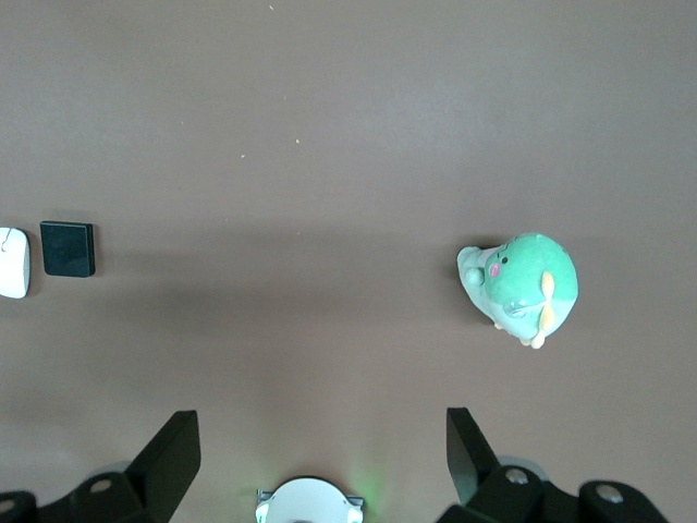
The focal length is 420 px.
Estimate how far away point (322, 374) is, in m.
0.689
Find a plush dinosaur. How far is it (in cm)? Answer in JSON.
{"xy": [521, 282], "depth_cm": 46.5}
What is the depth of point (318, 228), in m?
0.635
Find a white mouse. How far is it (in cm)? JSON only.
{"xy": [15, 267], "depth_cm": 64.1}
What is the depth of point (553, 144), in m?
0.593
